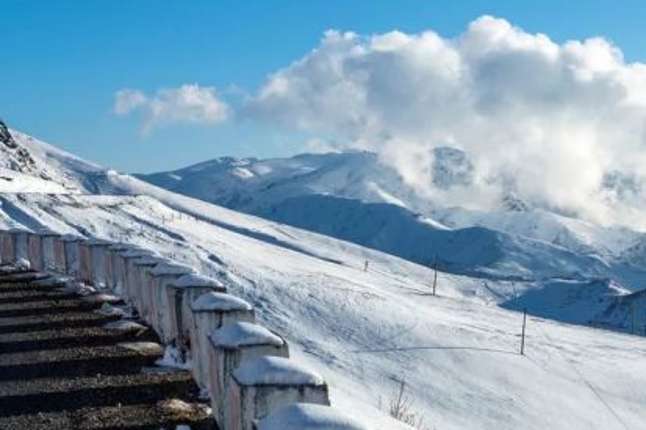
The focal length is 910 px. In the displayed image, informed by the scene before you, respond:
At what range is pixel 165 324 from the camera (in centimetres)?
899

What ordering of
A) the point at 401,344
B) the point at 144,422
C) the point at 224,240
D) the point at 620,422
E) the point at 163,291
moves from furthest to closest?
the point at 224,240
the point at 401,344
the point at 620,422
the point at 163,291
the point at 144,422

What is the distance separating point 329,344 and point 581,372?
1359cm

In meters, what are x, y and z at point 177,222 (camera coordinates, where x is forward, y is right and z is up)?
(80.39, -12.62, -0.71)

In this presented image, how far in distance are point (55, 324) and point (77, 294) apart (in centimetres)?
243

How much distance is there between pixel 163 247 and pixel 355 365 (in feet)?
81.6

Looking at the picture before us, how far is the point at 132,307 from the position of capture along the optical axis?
445 inches

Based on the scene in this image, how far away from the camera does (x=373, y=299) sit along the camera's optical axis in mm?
55723

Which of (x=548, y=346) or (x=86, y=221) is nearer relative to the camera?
(x=548, y=346)

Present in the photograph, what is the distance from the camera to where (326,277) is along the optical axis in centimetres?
6265

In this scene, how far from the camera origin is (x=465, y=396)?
40440 mm

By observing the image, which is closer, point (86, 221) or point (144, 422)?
point (144, 422)

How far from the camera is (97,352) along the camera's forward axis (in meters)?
8.77

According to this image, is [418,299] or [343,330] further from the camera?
[418,299]

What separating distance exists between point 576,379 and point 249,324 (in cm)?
4267

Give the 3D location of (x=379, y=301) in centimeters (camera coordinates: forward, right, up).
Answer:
(5579, 345, -528)

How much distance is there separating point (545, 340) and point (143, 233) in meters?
30.6

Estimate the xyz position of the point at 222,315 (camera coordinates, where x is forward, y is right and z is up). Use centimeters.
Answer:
(694, -75, -76)

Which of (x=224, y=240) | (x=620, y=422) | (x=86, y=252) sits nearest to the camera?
(x=86, y=252)

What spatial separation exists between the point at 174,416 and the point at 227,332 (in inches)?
38.4

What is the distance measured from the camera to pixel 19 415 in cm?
663

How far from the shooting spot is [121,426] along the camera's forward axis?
6.32 metres

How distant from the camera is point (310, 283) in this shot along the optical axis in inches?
2235
